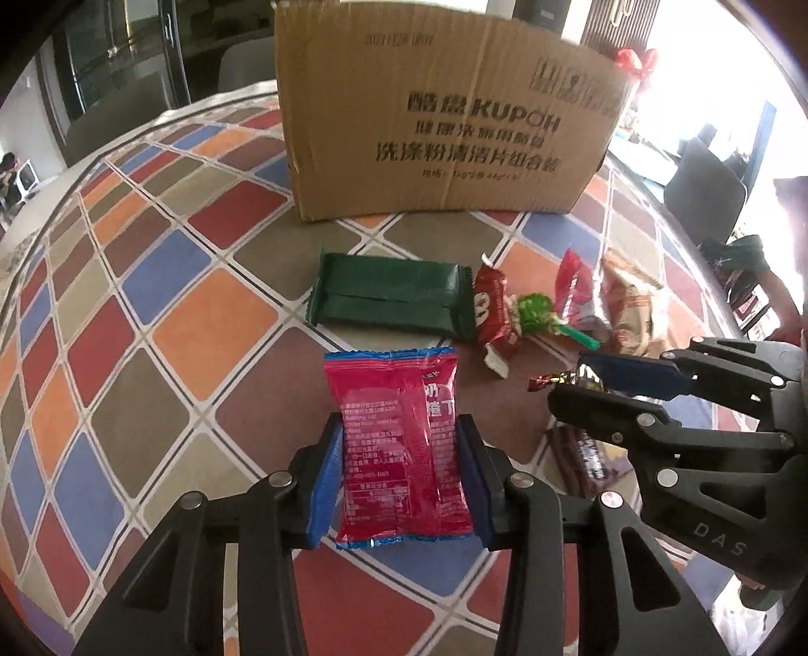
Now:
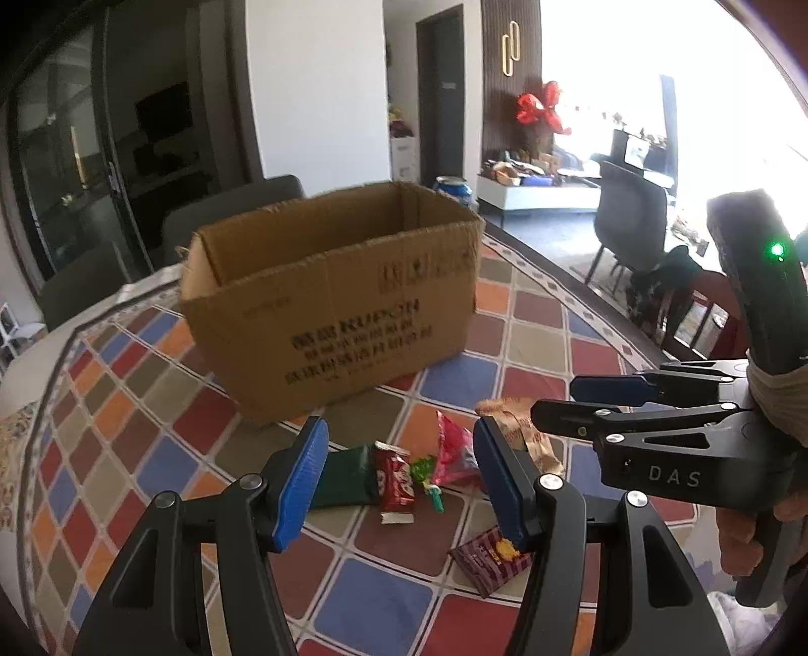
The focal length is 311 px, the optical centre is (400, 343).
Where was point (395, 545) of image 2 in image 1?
[480, 404]
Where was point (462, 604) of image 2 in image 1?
hidden
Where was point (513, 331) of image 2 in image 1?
[613, 220]
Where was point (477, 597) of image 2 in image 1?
hidden
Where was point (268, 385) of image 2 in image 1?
[350, 152]
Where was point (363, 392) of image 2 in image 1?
[455, 211]
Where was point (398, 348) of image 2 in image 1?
[517, 167]
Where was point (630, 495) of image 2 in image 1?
on the gripper
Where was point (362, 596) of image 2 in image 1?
hidden
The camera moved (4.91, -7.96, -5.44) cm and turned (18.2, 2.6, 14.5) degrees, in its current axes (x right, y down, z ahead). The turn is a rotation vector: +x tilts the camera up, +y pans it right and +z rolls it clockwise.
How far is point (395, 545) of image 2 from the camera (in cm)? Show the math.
Same point in image 1: (480, 404)
Lens distortion: too large to triangulate
Depth by eye ≈ 19.0 cm
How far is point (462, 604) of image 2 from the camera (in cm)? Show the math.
Same point in image 1: hidden, so can't triangulate
Depth by eye ≈ 15.4 cm
